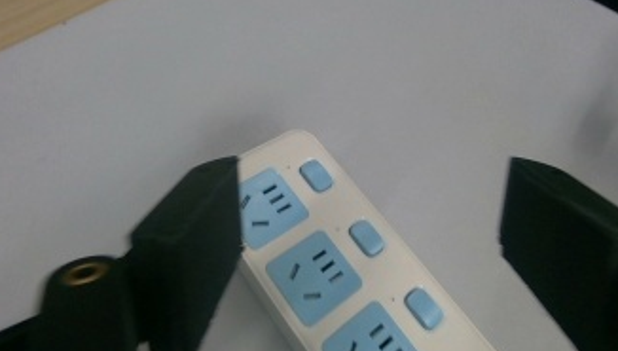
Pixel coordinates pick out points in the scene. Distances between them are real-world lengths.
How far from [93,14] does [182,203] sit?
0.893ft

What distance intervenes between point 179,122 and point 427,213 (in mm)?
162

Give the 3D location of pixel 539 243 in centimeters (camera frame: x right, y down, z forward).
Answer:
(4.8, 1.4, 8.4)

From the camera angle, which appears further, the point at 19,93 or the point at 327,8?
the point at 327,8

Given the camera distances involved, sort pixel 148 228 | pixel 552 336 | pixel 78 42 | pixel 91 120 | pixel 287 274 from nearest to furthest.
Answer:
pixel 148 228 < pixel 287 274 < pixel 552 336 < pixel 91 120 < pixel 78 42

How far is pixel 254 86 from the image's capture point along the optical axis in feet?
0.918

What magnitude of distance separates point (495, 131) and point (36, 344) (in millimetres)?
297

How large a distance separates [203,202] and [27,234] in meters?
0.179

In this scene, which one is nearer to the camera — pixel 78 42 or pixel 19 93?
pixel 19 93

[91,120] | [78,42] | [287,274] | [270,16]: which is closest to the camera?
[287,274]

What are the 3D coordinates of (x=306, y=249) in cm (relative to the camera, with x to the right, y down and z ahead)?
(-0.1, 3.5, 19.6)

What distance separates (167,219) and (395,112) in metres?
0.235

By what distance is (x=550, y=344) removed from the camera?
8.64 inches

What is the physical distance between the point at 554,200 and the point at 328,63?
241mm

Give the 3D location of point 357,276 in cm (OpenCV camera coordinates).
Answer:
(2.3, 4.7, 19.4)

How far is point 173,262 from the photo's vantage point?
0.068 metres

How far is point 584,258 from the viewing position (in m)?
0.072

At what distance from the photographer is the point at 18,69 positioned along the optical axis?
25.8 cm

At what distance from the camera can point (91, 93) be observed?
0.845ft

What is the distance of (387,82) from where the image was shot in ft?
0.985

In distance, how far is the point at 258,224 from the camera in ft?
0.652

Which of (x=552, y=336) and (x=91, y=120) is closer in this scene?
(x=552, y=336)

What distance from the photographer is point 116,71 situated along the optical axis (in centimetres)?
26.9
